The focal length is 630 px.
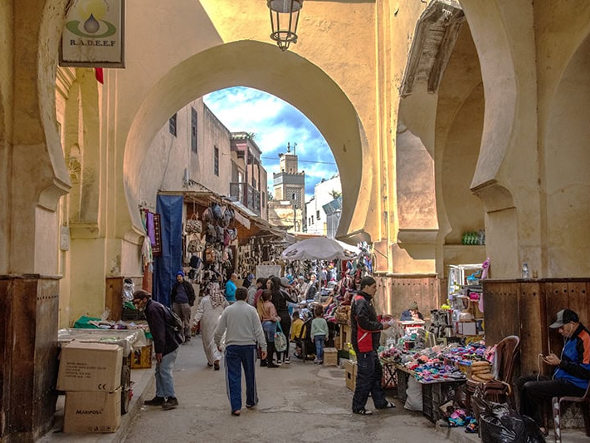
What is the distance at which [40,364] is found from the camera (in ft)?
17.8

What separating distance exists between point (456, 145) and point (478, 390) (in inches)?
274

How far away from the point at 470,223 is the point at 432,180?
1785 millimetres

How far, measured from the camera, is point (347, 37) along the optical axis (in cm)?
1143

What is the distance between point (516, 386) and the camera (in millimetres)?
5891

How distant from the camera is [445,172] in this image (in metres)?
12.1

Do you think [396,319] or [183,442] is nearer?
[183,442]

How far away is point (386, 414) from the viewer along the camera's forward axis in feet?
24.5

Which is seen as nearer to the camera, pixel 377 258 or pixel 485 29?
pixel 485 29

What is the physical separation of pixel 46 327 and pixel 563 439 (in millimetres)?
4619

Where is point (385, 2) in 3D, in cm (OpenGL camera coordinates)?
(163, 394, -1135)

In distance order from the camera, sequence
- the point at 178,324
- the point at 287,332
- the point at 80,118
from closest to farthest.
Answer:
the point at 178,324, the point at 80,118, the point at 287,332

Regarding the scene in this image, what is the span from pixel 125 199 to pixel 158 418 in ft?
15.4

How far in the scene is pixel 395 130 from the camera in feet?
35.6

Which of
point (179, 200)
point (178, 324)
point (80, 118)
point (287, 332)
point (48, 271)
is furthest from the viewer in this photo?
point (179, 200)

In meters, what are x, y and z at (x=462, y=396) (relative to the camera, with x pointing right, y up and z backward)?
(1.74, -1.82, -6.57)

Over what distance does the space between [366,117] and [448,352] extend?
17.5 ft

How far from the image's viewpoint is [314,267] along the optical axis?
33.0 m

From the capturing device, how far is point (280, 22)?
1097 cm

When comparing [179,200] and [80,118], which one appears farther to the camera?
[179,200]

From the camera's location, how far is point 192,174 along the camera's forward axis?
65.6 ft

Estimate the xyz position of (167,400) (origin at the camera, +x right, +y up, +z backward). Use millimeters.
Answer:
(-1574, -2197, -7741)

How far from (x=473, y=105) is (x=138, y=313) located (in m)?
7.24
